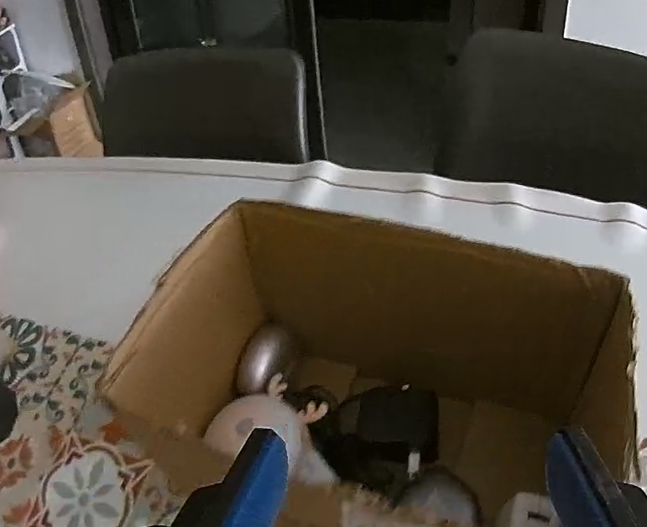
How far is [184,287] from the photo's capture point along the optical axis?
0.28 meters

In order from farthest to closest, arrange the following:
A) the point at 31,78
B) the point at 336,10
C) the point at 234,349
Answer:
the point at 336,10
the point at 31,78
the point at 234,349

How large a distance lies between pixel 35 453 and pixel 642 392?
1.639 ft

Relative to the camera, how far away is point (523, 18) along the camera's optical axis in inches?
51.14

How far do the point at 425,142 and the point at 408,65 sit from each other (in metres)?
0.86

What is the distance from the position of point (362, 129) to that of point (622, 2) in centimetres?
125.1

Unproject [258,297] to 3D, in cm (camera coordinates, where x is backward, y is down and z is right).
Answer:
(-36.0, 2.3, -4.5)

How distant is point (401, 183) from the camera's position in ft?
1.86

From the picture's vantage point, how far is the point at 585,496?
3.17 inches

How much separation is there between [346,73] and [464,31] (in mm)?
1199

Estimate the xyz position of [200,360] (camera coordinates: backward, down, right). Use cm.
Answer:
(-30.4, 5.7, -7.6)

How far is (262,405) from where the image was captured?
1.006 feet

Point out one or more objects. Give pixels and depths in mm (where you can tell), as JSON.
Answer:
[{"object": "white plug", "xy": [531, 516], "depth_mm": 241}, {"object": "round pink antlered lamp", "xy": [246, 428]}, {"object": "silver egg", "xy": [267, 360], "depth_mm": 344}, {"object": "open cardboard box", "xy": [409, 264], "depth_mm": 285}]

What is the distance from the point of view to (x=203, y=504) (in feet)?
0.29

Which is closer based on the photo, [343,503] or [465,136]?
[343,503]

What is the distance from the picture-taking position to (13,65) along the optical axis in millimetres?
1625

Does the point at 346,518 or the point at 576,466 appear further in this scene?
the point at 346,518

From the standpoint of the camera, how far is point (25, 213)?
64.9 centimetres
